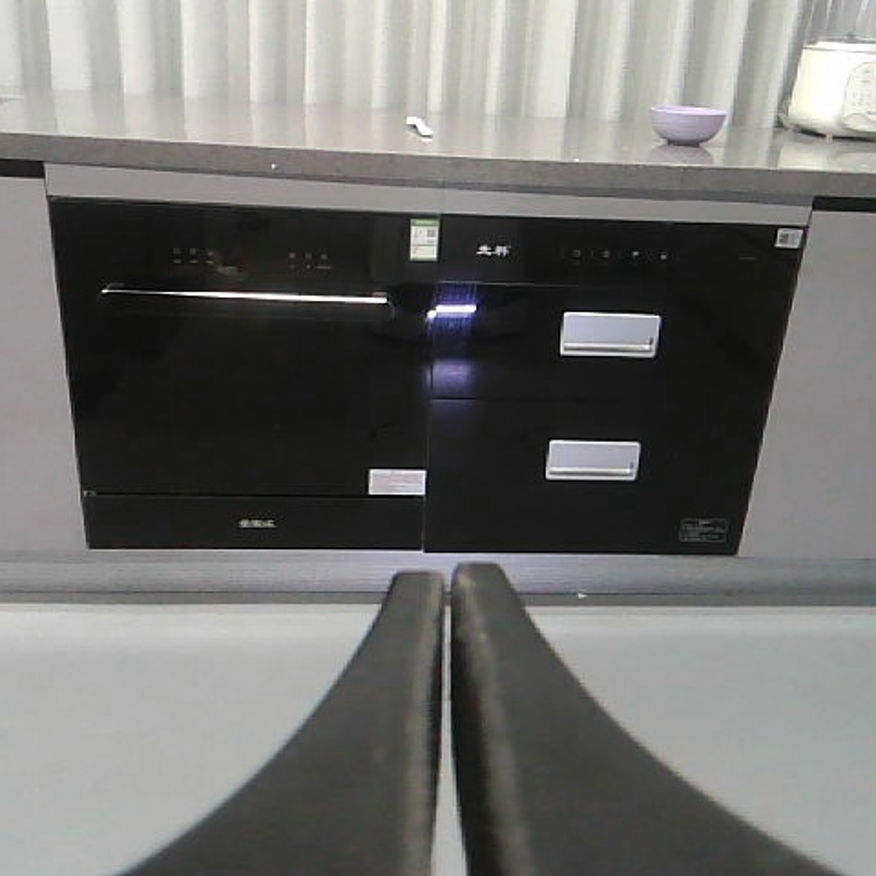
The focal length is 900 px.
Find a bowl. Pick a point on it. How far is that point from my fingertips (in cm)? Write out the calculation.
Where the fingertips would meet: pixel (444, 625), depth ~ 12.0 cm
Bowl: pixel (687, 126), depth ~ 154.4 cm
Forward = object depth - fingertip depth = 154.4 - 12.0 = 142.4 cm
Right of the fingertips ~ 41.5 cm
Down from the fingertips ~ -49.5 cm
Total distance = sqrt(forward**2 + right**2 + down**2) = sqrt(142.4**2 + 41.5**2 + (-49.5)**2) = 156.4 cm
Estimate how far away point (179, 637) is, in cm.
154.5
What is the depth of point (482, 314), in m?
1.451
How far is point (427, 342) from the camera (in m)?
1.461
